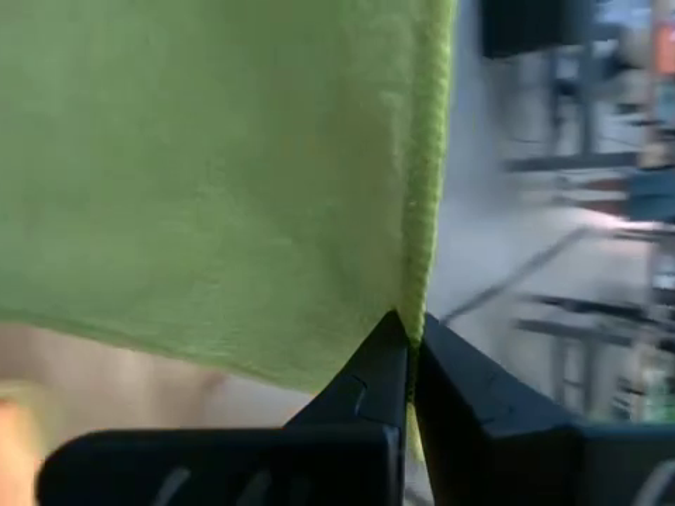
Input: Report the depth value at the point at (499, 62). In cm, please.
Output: 281.2cm from the camera.
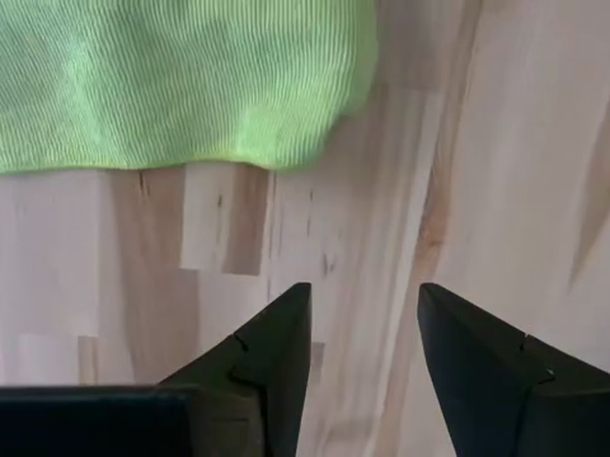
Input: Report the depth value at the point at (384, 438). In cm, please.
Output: 27.3cm from the camera.
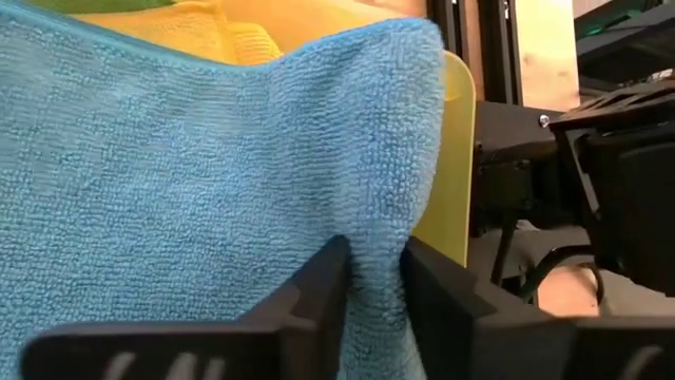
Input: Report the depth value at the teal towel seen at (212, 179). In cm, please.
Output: 13.3cm from the camera.
